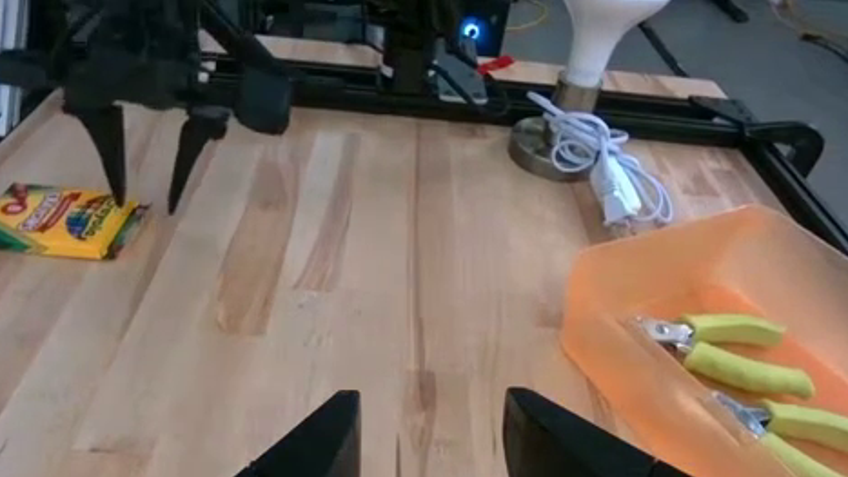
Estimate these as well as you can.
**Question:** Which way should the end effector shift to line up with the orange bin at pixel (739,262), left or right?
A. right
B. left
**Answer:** A

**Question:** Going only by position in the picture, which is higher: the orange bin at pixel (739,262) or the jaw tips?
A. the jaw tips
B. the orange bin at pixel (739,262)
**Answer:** B

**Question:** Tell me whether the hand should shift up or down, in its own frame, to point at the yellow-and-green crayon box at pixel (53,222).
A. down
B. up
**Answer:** A

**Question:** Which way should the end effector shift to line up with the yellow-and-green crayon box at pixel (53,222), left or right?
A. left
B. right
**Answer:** A

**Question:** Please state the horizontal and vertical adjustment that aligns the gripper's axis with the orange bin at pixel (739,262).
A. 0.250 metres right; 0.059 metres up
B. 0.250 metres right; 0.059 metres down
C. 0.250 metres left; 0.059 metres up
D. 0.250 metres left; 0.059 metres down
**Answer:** B

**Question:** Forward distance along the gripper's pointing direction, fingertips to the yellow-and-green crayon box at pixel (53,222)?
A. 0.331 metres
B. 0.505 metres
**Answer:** A

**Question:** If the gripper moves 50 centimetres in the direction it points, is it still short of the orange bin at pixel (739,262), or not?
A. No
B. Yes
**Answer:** A

